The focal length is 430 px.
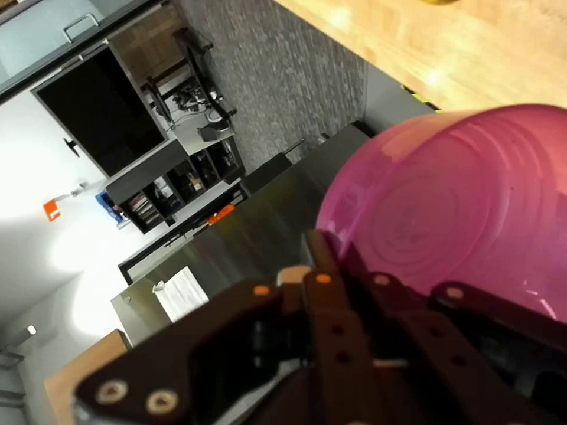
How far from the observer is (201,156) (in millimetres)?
4996

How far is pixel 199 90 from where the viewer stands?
4741 mm

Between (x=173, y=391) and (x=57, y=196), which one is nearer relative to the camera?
(x=173, y=391)

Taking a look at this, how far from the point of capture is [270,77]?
334.1 centimetres

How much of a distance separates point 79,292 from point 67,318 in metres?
0.373

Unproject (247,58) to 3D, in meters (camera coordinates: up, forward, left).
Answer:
(1.241, 3.468, 0.296)

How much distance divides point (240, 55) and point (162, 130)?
1.600 m

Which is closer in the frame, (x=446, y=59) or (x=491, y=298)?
(x=491, y=298)

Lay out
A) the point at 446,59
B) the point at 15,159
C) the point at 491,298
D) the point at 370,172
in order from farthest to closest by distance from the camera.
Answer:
the point at 15,159 > the point at 446,59 > the point at 370,172 > the point at 491,298

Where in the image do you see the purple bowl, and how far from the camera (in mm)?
(474, 207), 204 mm

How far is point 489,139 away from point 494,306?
0.093 m

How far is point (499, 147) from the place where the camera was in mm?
188

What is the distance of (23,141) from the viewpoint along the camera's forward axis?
4230 mm

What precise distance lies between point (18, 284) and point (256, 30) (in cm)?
461.7

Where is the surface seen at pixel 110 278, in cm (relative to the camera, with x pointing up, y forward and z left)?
(-92.8, 587.9, 242.0)

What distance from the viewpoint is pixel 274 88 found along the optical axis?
11.179 feet

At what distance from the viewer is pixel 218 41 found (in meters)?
3.778

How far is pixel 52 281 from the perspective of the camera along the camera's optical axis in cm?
573.6
